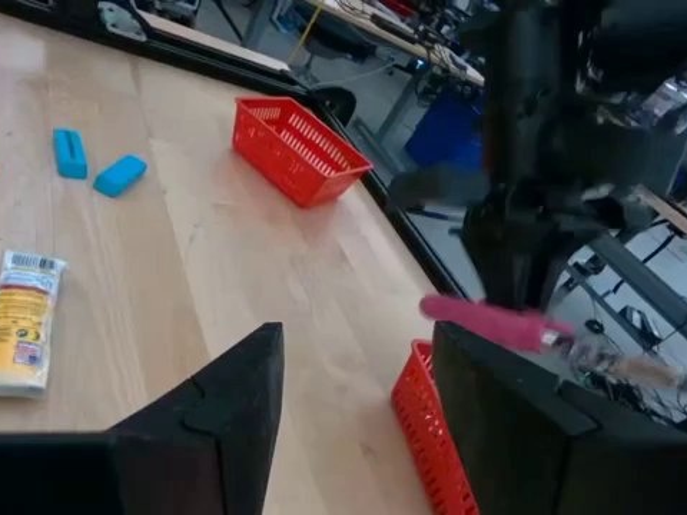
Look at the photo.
how far ahead along the gripper direction is the yellow packet at pixel 6,371
Answer in metres. Tell me briefly.
Approximately 0.109 meters.

alignment move for the yellow packet at pixel 6,371 (metres)? Answer in a sentence.
0.171 meters left and 0.083 meters down should do it.

Tell me how far the end effector's fingertips are from the light-blue block at pixel 115,179. Answer in metres. Tell me briefly.
Roughly 0.356 meters.

